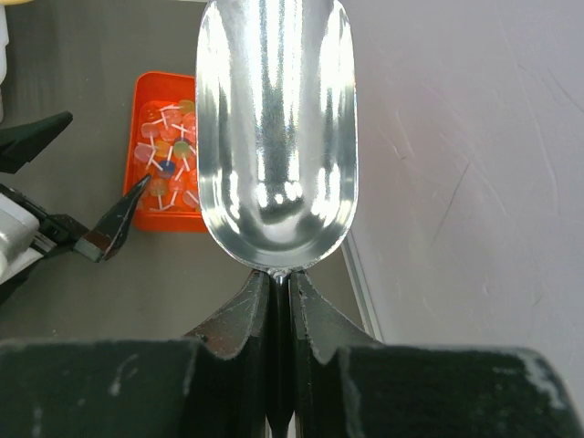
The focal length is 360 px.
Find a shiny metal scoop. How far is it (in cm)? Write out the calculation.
Location: (276, 104)
Opposite edges: (198, 137), (356, 133)
Span in the image = sqrt((356 - 198)^2 + (137 - 133)^2) = 158 px
Physical span ≈ 5.7 cm
Depth = focal length * physical span / span in the image = 360 * 5.7 / 158 = 13.0 cm
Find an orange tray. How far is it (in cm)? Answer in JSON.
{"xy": [162, 88], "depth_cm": 45.9}
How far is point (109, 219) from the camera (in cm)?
30.8
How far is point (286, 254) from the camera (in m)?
0.127
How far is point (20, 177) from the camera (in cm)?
40.2
